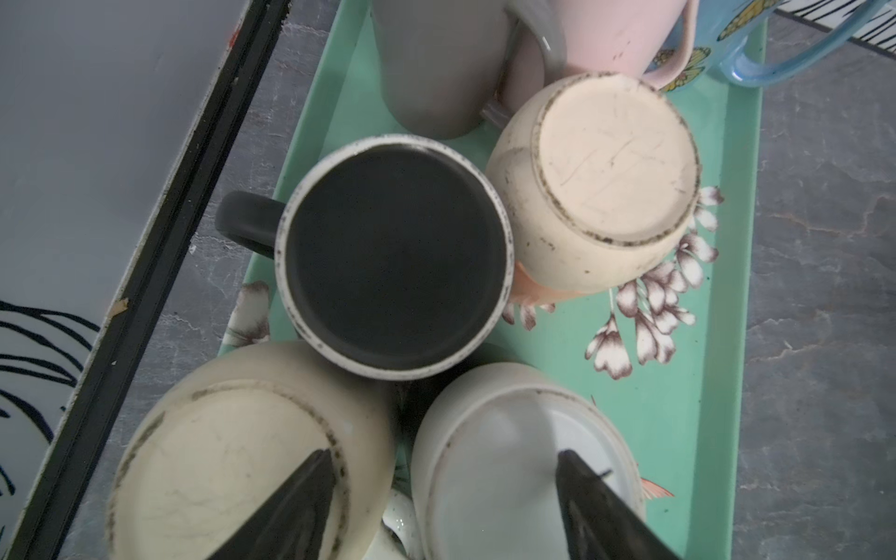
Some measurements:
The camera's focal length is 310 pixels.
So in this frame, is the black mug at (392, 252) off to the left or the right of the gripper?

left

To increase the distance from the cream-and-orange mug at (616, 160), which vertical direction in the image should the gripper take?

down

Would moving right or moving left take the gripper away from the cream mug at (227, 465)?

right

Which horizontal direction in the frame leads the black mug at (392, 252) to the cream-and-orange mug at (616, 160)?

right

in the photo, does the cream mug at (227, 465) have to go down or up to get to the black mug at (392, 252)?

up

